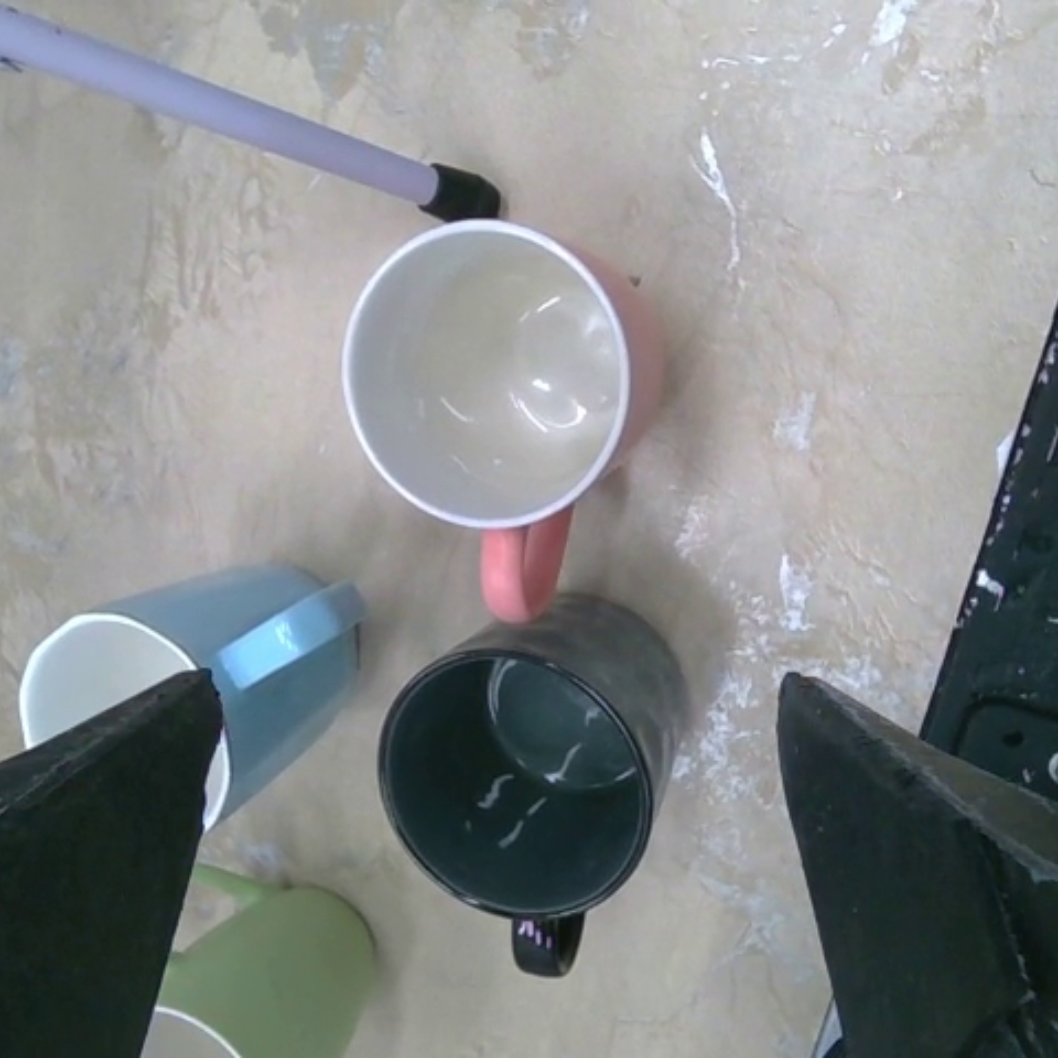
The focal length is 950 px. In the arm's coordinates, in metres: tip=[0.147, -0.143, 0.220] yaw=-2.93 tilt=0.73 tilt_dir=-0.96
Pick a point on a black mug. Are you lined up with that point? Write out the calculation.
Black mug: at (536, 726)
Spot straight below the gripper: (711, 509)
Offset right in the image ≈ -0.065 m
Offset up in the image ≈ -0.089 m
Image right, in the arm's axes = (cos(yaw), sin(yaw)) = (cos(-2.93), sin(-2.93)) = (-0.978, -0.210)
Image up, in the arm's axes = (-sin(yaw), cos(yaw)) = (0.210, -0.978)
Move = offset right × image right + offset up × image up = -0.065 × (-0.978, -0.210) + (-0.089) × (0.210, -0.978) = (0.045, 0.101) m
Target = tip + move = (0.147, -0.143) + (0.045, 0.101) = (0.192, -0.042) m
Distance to move = √(0.045² + 0.101²) = 0.111 m
Lined up (within 0.02 m)? 0.111 ≥ 0.02, so no
